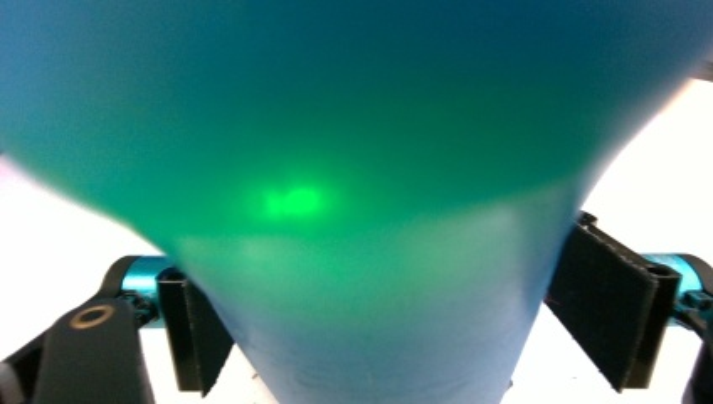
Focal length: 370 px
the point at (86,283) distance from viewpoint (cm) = 20
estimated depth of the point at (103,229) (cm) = 22
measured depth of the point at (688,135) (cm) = 23
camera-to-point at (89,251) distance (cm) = 21
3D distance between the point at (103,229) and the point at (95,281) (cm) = 4
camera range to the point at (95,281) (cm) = 20
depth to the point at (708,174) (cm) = 20
